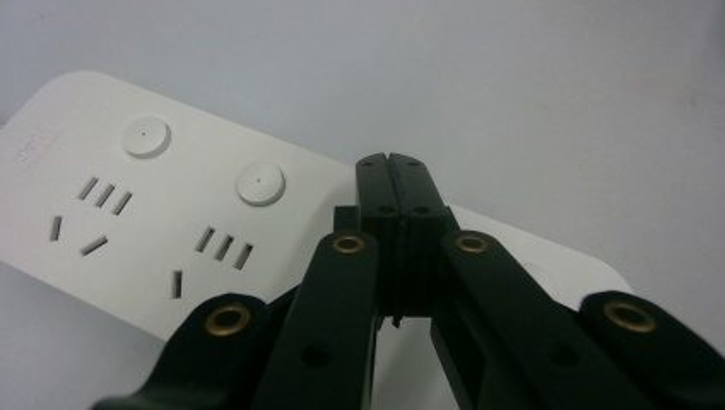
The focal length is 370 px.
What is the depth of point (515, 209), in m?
0.148
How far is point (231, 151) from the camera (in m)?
0.122
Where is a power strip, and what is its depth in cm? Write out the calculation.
Location: (166, 209)
Edges: (120, 317), (197, 111)
Size in the image = √((197 - 120)² + (317 - 111)²) = 220 px
Actual size ≈ 6.9 cm
Distance from the camera = focal length × actual size / size in the image = 370 × 6.9 / 220 = 11.6 cm
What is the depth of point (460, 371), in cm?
7.1
